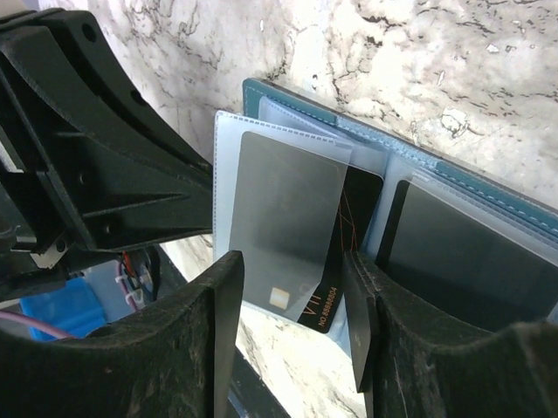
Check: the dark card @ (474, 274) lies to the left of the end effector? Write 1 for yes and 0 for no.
0
